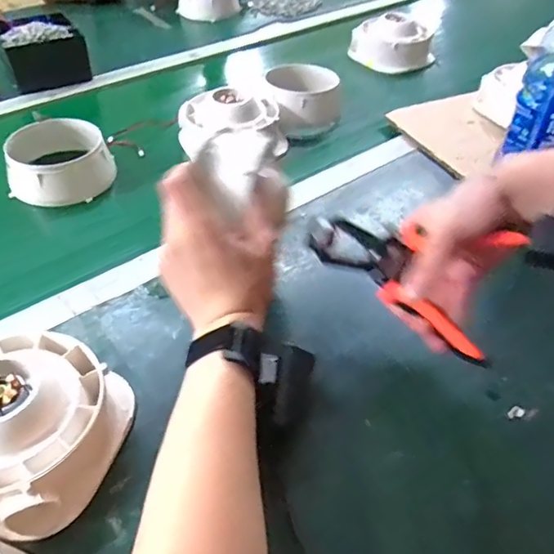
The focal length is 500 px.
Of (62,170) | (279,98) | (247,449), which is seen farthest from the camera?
(279,98)

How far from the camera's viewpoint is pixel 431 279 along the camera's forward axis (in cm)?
37.1

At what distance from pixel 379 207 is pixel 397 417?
281mm

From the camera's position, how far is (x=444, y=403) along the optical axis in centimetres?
41.8

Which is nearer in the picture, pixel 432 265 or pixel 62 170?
pixel 432 265

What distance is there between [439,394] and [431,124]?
1.580 ft

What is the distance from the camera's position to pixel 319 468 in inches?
14.56

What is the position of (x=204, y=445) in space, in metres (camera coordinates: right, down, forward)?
(-0.044, 0.102, 0.305)

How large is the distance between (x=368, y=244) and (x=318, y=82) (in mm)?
435

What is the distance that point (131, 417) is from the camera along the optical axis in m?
0.403

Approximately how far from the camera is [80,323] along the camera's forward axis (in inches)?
18.45

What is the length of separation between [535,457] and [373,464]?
12.7 cm

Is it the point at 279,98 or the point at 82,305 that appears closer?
the point at 82,305

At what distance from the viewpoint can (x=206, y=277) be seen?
38.6 centimetres

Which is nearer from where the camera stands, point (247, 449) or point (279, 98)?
point (247, 449)

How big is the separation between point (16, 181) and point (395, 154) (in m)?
0.485

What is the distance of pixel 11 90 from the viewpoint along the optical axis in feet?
2.624

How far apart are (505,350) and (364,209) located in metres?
0.238

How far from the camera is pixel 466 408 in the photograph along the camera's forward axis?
417mm

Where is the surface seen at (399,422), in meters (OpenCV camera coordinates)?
(0.099, 0.118, 0.408)

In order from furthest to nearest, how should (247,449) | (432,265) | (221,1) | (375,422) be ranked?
(221,1) > (375,422) > (432,265) > (247,449)

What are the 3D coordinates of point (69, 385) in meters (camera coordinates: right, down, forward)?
(-0.152, 0.080, 0.371)

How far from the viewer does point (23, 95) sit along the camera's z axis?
77.5cm
